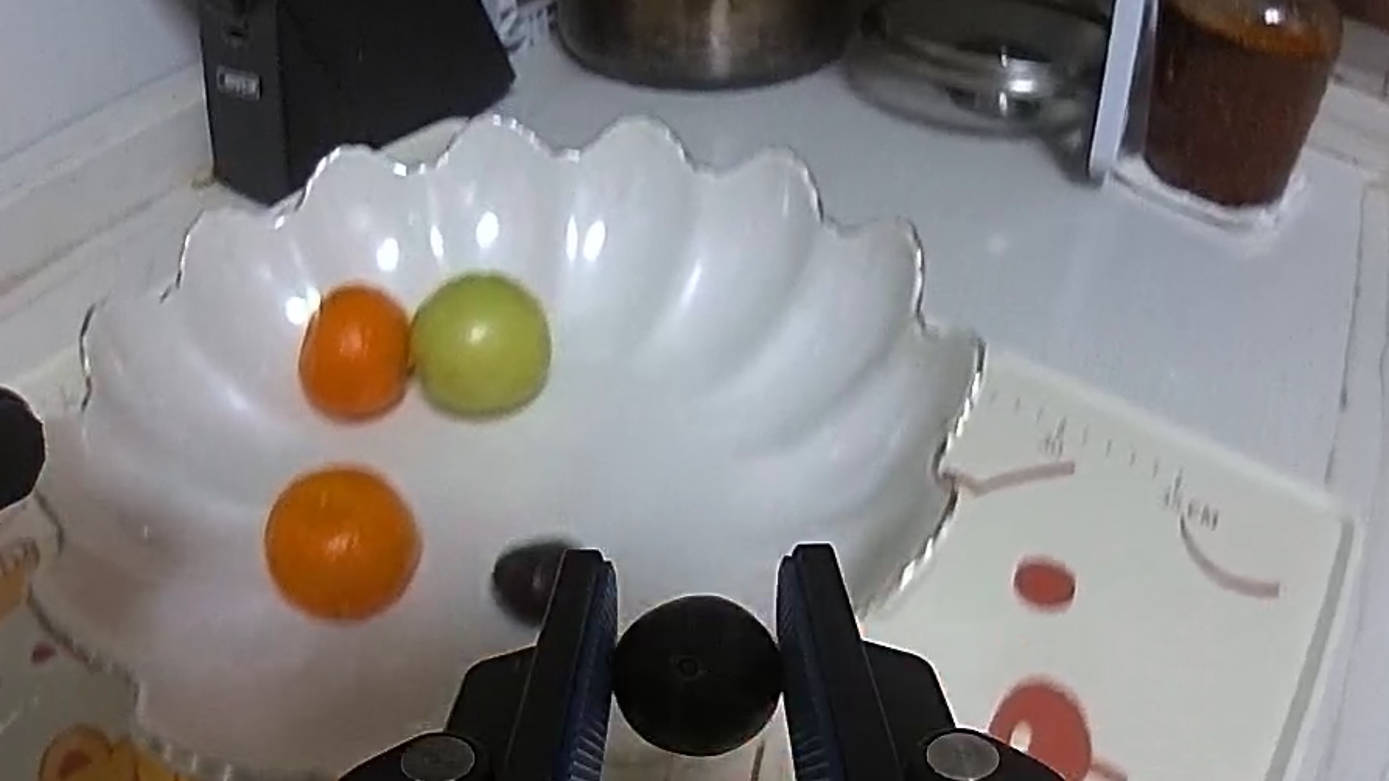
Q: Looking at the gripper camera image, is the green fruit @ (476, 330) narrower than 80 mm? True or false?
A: true
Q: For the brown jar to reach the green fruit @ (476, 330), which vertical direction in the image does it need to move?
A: down
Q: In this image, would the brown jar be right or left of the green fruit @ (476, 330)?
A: right
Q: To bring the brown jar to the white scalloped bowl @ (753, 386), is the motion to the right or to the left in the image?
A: left
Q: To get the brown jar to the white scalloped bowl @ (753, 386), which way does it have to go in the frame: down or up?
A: down
